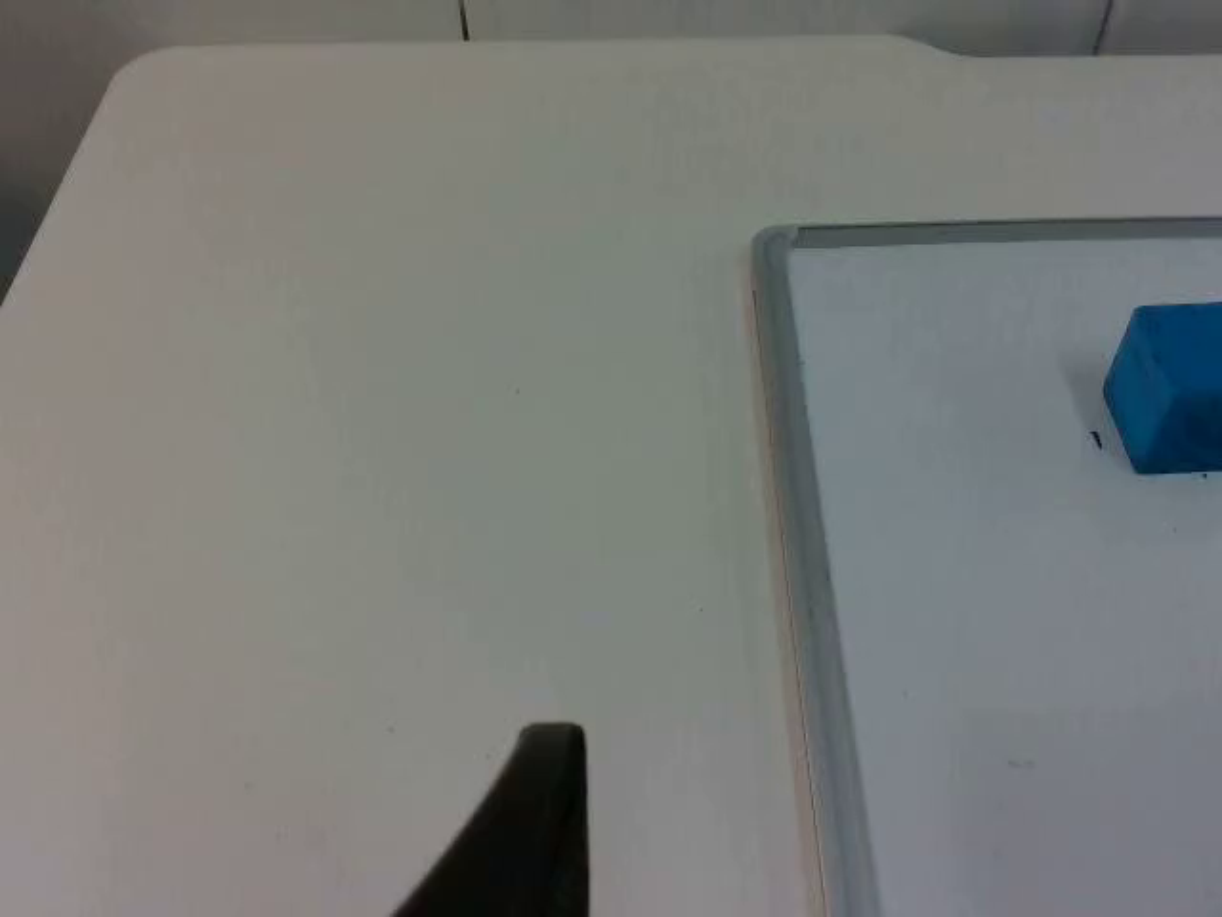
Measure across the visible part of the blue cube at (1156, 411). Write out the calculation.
True size: about 6.9 cm
Edges: (1156, 304), (1156, 474)
Size in pixels = 474 - 304 = 170 px
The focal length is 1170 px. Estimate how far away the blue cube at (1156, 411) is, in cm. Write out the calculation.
Depth = focal length * true size / size in pixels = 1170 * 6.9 / 170 = 47.5 cm
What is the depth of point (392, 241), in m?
0.601
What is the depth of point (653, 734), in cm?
41.8
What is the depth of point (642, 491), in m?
0.491
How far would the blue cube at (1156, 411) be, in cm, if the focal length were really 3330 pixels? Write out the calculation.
Depth = focal length * true size / size in pixels = 3330 * 6.9 / 170 = 135.2 cm
